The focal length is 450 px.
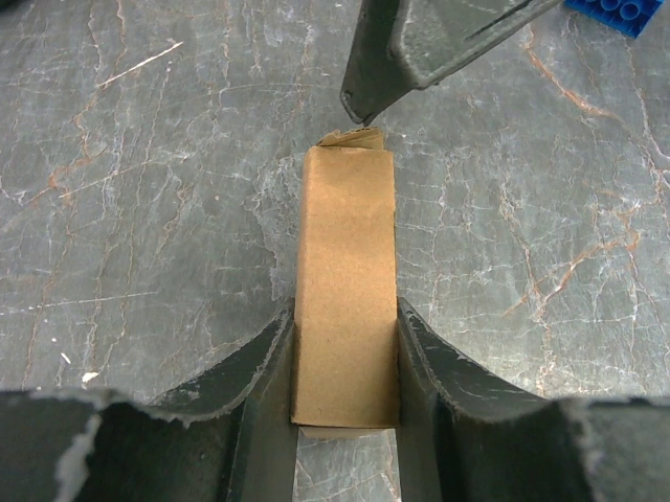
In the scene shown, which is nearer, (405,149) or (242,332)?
(242,332)

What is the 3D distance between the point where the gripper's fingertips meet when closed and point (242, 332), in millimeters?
119

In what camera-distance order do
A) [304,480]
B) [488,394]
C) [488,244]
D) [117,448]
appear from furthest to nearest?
[488,244] > [304,480] > [488,394] > [117,448]

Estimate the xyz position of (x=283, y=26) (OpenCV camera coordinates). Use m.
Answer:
(-0.039, -0.170, 0.344)

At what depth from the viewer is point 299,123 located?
1.009 ft

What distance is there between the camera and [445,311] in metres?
0.255

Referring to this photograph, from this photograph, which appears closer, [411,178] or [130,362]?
[130,362]

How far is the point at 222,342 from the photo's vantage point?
24.9 centimetres

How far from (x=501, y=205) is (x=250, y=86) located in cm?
19.0

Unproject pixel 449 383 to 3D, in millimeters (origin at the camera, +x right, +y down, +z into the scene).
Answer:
(20, 24, 80)

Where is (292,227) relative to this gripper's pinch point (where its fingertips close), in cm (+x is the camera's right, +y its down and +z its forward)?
(-2.9, -3.3, 12.7)

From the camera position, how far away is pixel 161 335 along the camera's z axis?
25.1cm

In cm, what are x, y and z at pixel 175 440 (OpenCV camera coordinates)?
(-1.5, 1.8, 4.3)

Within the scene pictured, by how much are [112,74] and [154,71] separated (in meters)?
0.029

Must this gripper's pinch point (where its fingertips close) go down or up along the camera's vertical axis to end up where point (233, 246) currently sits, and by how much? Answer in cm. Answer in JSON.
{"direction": "up", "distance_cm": 2.2}

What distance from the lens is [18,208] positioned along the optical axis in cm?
28.3

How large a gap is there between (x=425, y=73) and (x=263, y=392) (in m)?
0.074

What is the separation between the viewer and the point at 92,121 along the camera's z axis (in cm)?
30.9

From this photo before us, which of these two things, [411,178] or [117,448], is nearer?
[117,448]

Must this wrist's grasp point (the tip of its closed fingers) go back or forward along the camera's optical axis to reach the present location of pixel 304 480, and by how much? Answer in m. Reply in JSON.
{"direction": "forward", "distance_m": 0.073}

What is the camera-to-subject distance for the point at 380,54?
0.510ft

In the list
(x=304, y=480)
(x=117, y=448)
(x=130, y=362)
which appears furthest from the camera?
(x=130, y=362)

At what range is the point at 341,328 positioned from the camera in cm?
11.6

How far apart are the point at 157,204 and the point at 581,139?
11.13 inches

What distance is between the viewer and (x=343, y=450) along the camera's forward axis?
227mm

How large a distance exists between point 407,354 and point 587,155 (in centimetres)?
26.4

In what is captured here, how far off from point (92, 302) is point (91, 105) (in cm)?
14.4
